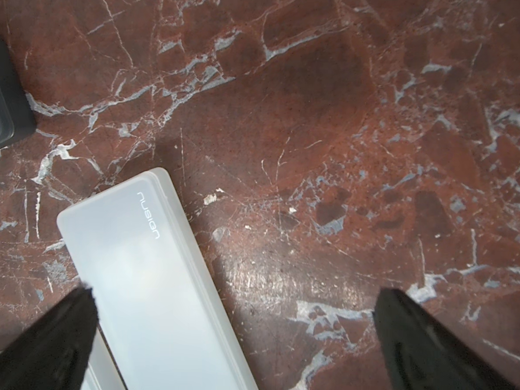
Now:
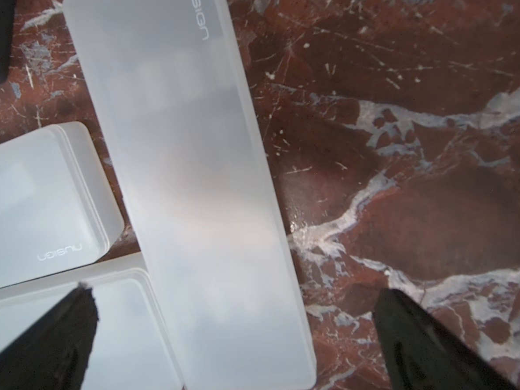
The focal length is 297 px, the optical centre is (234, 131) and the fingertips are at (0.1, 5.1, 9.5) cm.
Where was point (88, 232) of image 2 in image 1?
out of view
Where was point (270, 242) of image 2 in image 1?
out of view
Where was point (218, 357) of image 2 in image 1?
out of view
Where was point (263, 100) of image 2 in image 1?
[226, 300]
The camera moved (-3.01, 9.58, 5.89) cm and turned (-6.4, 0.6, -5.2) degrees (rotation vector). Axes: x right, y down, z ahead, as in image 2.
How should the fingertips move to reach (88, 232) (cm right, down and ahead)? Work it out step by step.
Same point in image 1: out of view, so can't triangulate
Depth by eye ~ 15.4 cm
Right of the camera ~ -7.6 cm
Down from the camera ~ 4.9 cm
Offset = (right, down, depth) - fingertips = (-7.6, 4.9, 15.4) - (0.1, 5.1, 9.5) = (-7.7, -0.2, 5.9) cm
Would closing now pinch that exact spot? no
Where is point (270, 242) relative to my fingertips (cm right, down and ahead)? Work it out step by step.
Same point in image 1: out of view, so can't triangulate
Depth by eye ~ 13.8 cm
Right of the camera ~ 1.7 cm
Down from the camera ~ 4.8 cm
Offset = (right, down, depth) - fingertips = (1.7, 4.8, 13.8) - (0.1, 5.1, 9.5) = (1.6, -0.3, 4.3) cm
Would closing now pinch that exact spot? no
